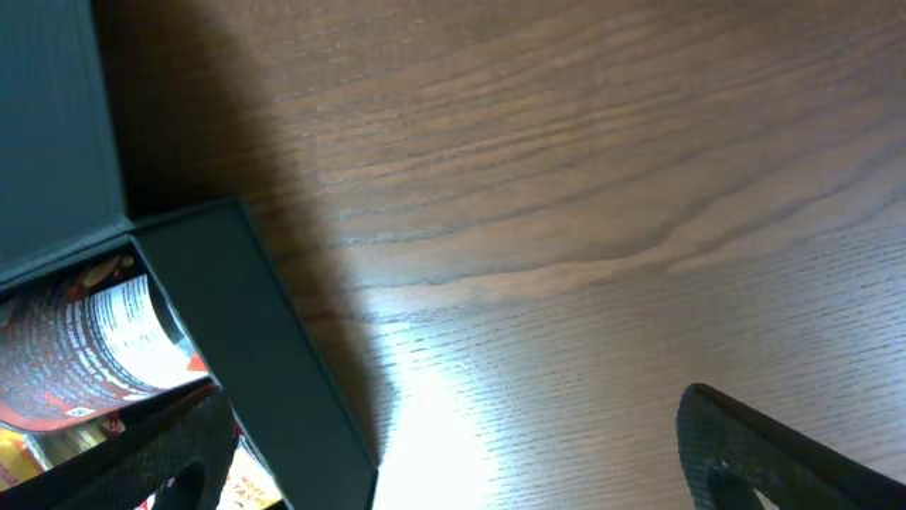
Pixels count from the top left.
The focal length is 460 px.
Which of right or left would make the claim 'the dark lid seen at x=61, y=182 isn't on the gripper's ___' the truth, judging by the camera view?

right

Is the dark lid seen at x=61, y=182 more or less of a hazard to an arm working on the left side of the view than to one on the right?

more

